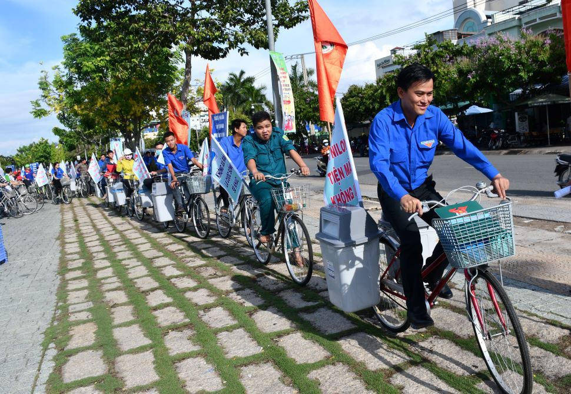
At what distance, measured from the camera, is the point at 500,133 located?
24656 mm

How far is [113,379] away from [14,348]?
1.45 metres

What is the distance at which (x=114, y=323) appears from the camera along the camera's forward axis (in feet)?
15.6

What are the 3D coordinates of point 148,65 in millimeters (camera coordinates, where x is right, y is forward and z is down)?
(-4973, 17781, -4770)

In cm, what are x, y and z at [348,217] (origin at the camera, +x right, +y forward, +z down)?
(46, 358, 15)

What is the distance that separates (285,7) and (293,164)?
19.1 metres

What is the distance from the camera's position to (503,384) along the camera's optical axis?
2.75 metres

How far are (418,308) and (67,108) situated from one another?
87.3 feet

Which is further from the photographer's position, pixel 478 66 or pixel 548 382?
pixel 478 66

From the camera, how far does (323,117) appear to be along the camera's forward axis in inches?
271

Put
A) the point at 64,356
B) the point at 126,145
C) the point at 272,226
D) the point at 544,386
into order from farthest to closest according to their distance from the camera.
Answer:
the point at 126,145 > the point at 272,226 > the point at 64,356 > the point at 544,386

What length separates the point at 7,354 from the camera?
4270 millimetres

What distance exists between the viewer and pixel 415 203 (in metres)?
2.84

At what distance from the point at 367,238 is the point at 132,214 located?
11045 millimetres

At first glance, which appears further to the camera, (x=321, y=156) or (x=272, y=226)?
(x=321, y=156)

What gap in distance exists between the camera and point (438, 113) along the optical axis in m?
3.33

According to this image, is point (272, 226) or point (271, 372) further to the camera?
point (272, 226)

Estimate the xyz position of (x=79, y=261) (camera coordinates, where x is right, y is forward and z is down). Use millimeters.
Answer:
(-3388, 8094, 1057)

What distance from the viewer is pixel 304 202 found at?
5391 mm

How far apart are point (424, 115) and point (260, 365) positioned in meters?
2.07

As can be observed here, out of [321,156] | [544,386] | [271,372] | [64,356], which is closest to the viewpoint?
[544,386]

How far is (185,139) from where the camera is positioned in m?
13.1

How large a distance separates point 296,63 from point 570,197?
49885 millimetres
